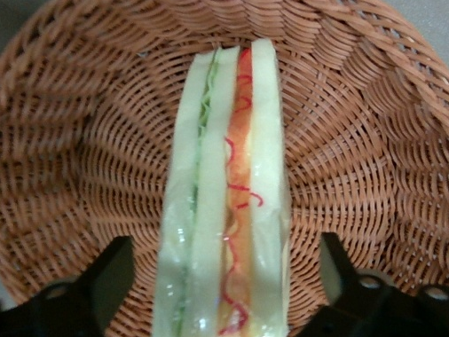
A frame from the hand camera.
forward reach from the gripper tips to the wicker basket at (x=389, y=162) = 5.6 cm.
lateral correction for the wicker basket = Right: 8.7 cm.
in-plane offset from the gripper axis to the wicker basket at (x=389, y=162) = Right: 8.7 cm, up: 2.4 cm.
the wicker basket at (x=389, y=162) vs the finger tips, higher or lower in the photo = Higher.
